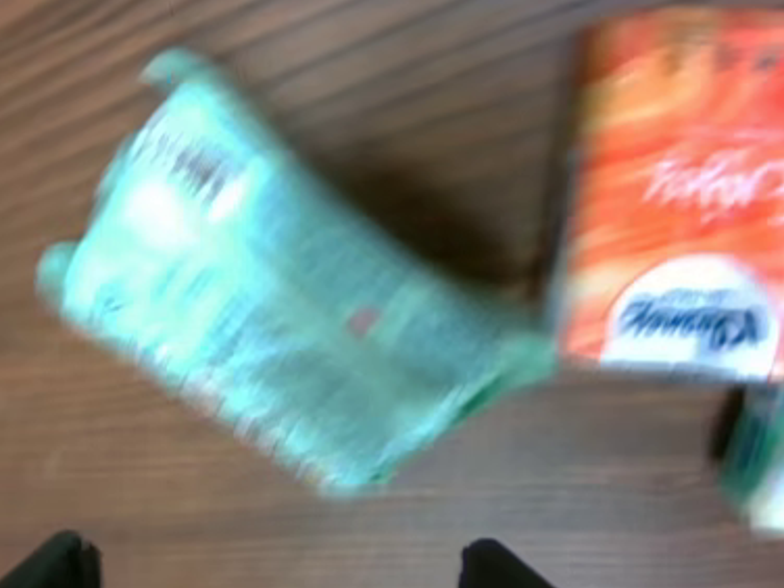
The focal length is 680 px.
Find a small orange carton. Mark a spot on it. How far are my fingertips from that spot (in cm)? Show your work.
Where the fingertips would meet: pixel (292, 570), depth ≈ 9.5 cm
Small orange carton: pixel (728, 92), depth ≈ 13.2 cm
Forward = object depth − fingertip depth = 13.2 − 9.5 = 3.7 cm
Right of the fingertips ≈ 8.6 cm
Down from the fingertips ≈ -8.0 cm
Total distance = √(forward² + right² + down²) = √(3.7² + 8.6² + (-8.0)²) = 12.3 cm
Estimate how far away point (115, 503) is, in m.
0.237
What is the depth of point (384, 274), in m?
0.160
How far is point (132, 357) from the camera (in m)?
0.215
